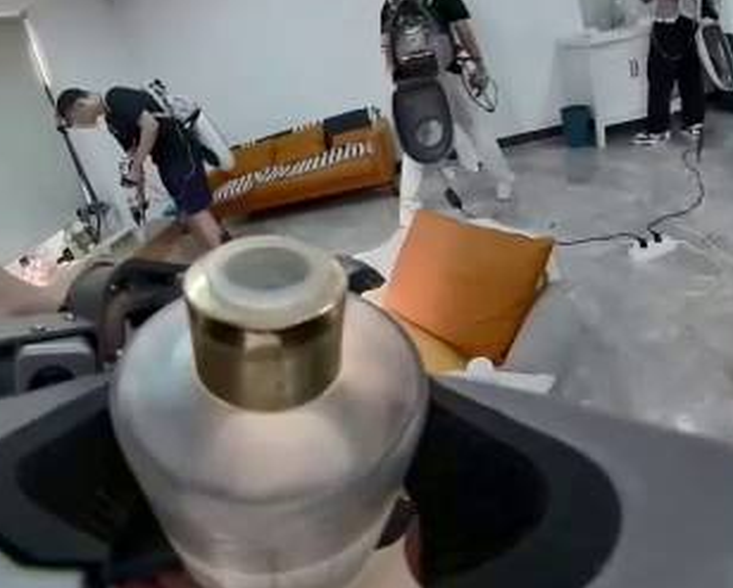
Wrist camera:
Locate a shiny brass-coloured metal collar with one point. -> 267,336
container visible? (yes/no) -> Yes
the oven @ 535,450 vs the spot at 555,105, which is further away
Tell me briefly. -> I can't find the oven in this picture.
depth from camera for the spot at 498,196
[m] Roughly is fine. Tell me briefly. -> 2.4m from the camera.
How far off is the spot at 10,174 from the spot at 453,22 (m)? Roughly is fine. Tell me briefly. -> About 3.4m.
